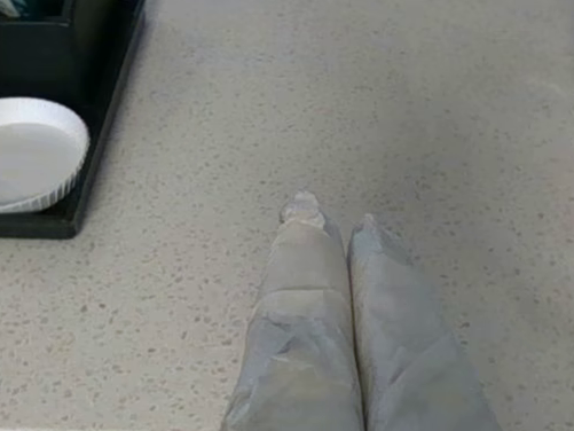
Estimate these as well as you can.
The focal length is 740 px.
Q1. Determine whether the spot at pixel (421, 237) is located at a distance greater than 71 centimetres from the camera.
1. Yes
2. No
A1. 2.

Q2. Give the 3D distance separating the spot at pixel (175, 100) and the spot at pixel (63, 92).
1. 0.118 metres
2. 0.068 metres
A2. 2.

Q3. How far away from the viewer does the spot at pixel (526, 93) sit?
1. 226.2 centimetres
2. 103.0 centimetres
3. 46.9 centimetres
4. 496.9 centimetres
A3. 3.

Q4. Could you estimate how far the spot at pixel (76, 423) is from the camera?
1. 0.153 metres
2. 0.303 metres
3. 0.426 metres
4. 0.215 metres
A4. 2.

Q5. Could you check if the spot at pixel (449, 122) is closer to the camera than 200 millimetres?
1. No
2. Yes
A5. 1.

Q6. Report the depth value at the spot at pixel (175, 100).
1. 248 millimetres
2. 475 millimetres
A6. 2.

